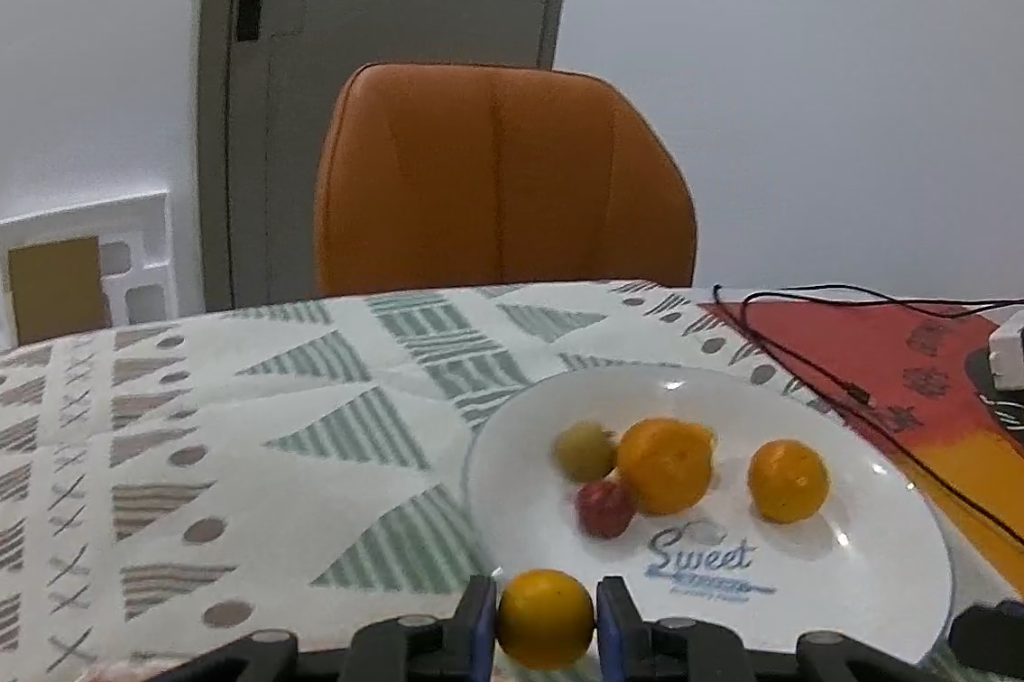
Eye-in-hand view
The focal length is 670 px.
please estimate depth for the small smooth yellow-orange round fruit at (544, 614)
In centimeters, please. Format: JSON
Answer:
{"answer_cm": 13.3}
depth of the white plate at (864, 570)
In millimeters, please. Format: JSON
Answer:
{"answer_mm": 267}
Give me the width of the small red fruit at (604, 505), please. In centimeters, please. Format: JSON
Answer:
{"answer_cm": 2.3}
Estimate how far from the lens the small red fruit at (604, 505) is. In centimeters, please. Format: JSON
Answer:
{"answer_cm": 27.2}
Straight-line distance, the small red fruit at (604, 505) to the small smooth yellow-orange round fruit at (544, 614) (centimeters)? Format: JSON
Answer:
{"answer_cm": 14.1}
